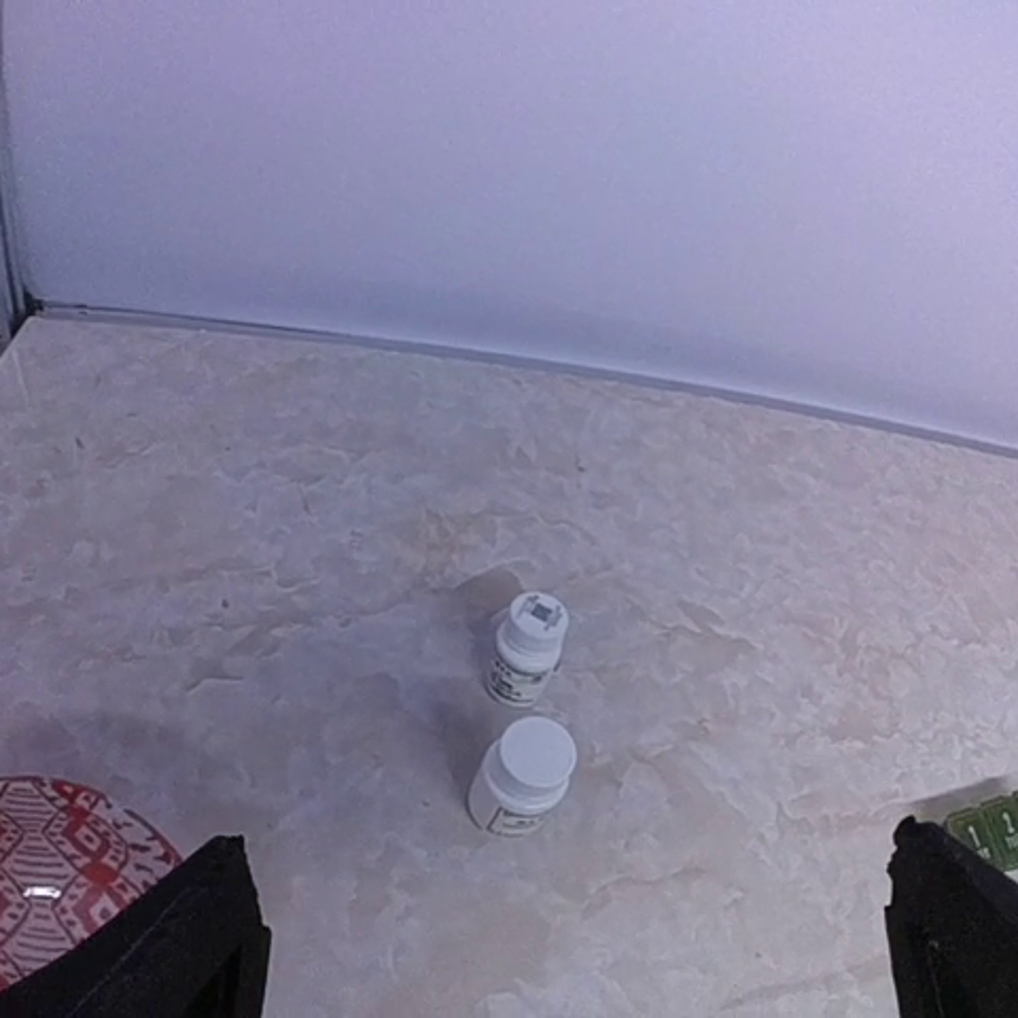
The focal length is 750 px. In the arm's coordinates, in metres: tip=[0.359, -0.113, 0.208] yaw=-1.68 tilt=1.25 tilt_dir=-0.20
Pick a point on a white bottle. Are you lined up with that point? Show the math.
White bottle: at (527, 768)
Spot straight below the gripper: (421, 1017)
Gap right in the picture ≈ 0.025 m
Gap up in the picture ≈ 0.085 m
Picture right, in the arm's axes = (cos(yaw), sin(yaw)) = (cos(-1.68), sin(-1.68)) = (-0.109, -0.994)
Picture up, in the arm's axes = (-sin(yaw), cos(yaw)) = (0.994, -0.109)
Move = gap right × picture right + gap up × picture up = 0.025 × (-0.109, -0.994) + 0.085 × (0.994, -0.109) = (0.082, -0.034) m
Target = tip + move = (0.359, -0.113) + (0.082, -0.034) = (0.441, -0.147) m
Length of the move = √(0.082² + (-0.034)²) = 0.089 m
Lined up (within 0.02 m)? 0.089 ≥ 0.02, so no
